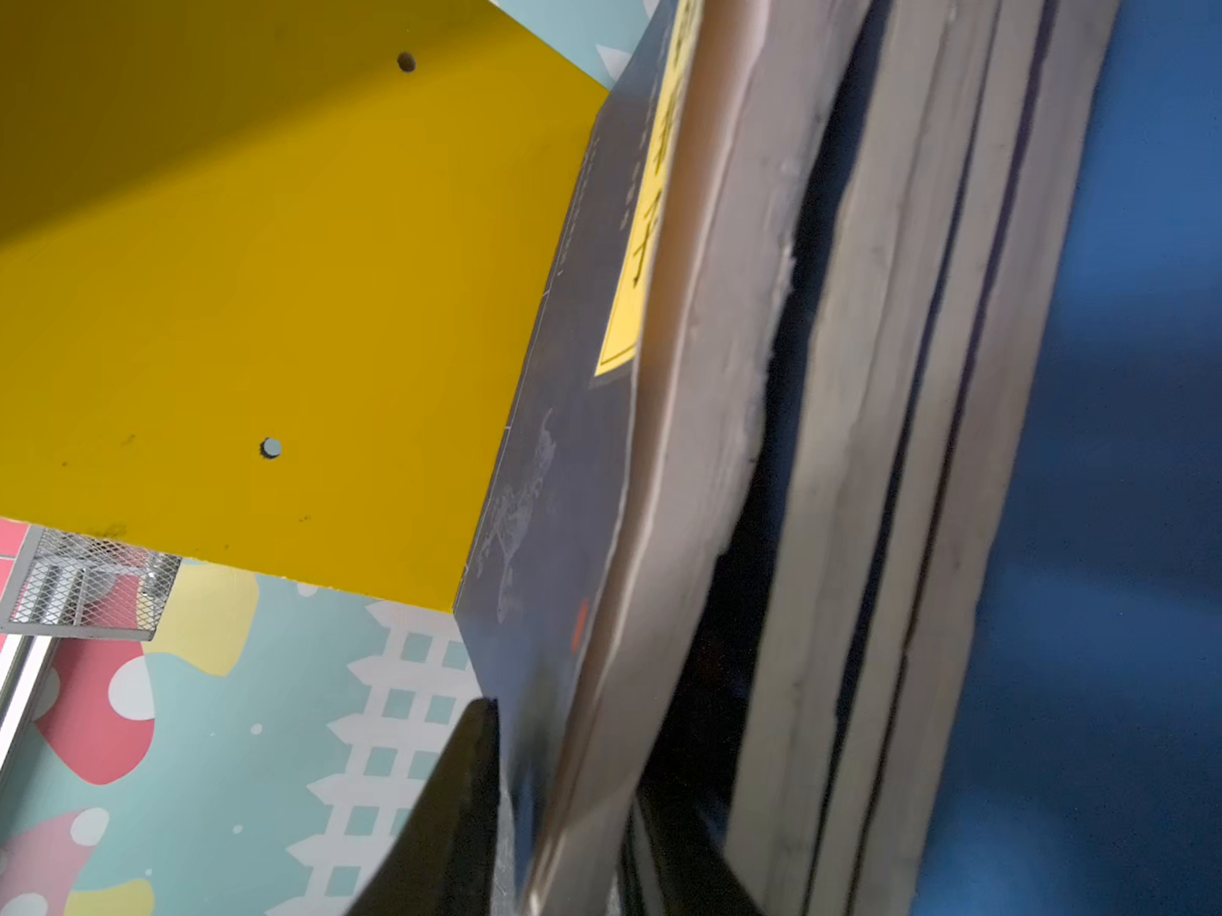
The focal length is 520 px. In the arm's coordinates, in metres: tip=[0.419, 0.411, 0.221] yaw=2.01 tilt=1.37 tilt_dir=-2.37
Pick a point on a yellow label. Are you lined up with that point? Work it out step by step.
Yellow label: at (624, 302)
Where the gripper would land if it went straight down: (560, 739)
Gap right in the picture ≈ 0.040 m
Gap up in the picture ≈ 0.072 m
Picture right, in the arm's axes = (cos(yaw), sin(yaw)) = (cos(2.01), sin(2.01)) = (-0.425, 0.905)
Picture up, in the arm's axes = (-sin(yaw), cos(yaw)) = (-0.905, -0.425)
Move = gap right * picture right + gap up * picture up = 0.040 * (-0.425, 0.905) + 0.072 * (-0.905, -0.425) = (-0.082, 0.006) m
Target = tip + move = (0.419, 0.411) + (-0.082, 0.006) = (0.337, 0.417) m
Distance to move = sqrt((-0.082)^2 + 0.006^2) = 0.082 m
Lined up (within 0.02 m)? 0.082 >= 0.02, so no
